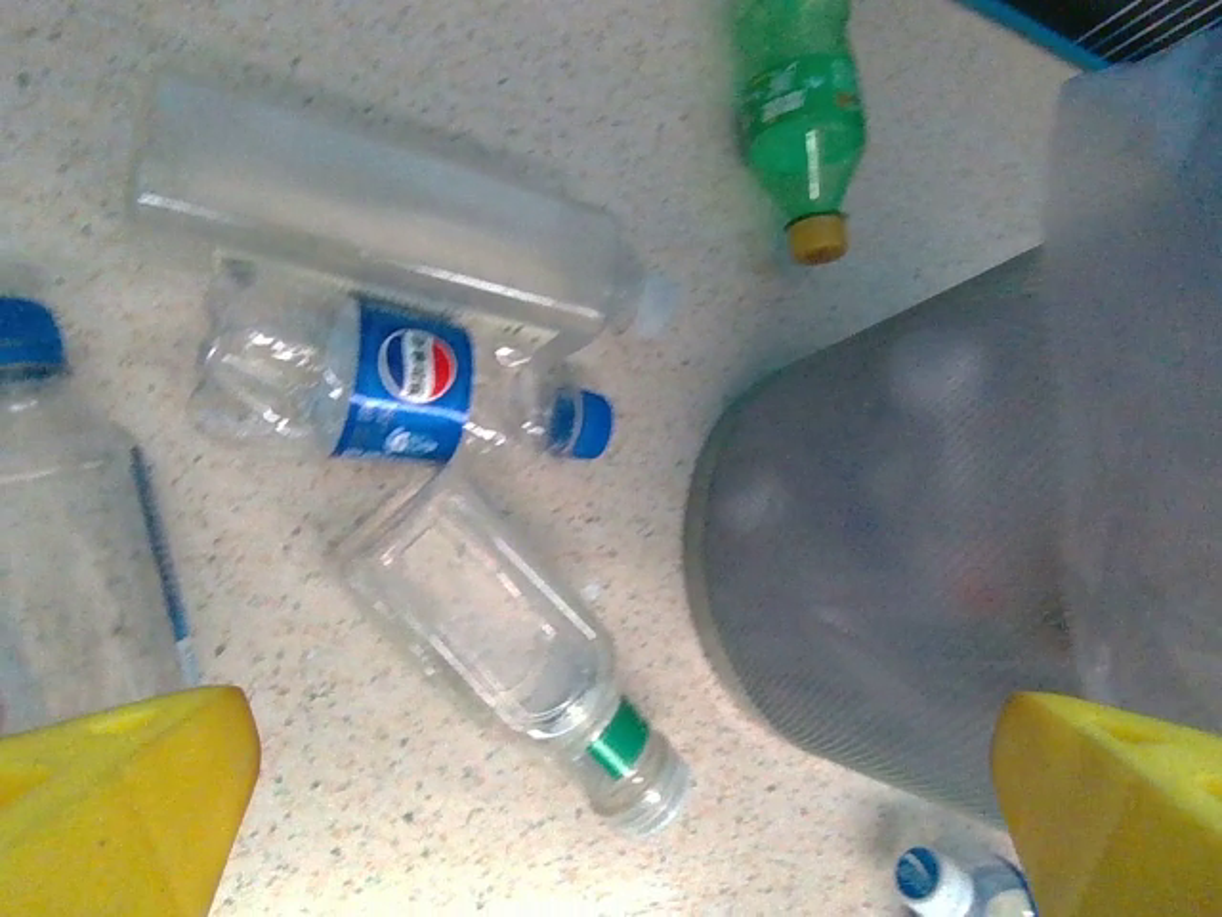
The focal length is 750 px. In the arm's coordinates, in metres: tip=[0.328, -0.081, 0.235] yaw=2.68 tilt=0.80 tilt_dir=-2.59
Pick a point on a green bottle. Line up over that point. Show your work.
Green bottle: pixel (799, 100)
Going straight down, the gripper lands at: (348, 637)
Offset right in the picture ≈ 0.187 m
Offset up in the picture ≈ 0.257 m
Picture right, in the arm's axes = (cos(yaw), sin(yaw)) = (cos(2.68), sin(2.68)) = (-0.895, 0.445)
Picture up, in the arm's axes = (-sin(yaw), cos(yaw)) = (-0.445, -0.895)
Move = offset right × picture right + offset up × picture up = 0.187 × (-0.895, 0.445) + 0.257 × (-0.445, -0.895) = (-0.282, -0.147) m
Goal = tip + move = (0.328, -0.081) + (-0.282, -0.147) = (0.046, -0.228) m
Distance to move = √((-0.282)² + (-0.147)²) = 0.318 m
Already lined up (within 0.02 m)? 0.318 ≥ 0.02, so no
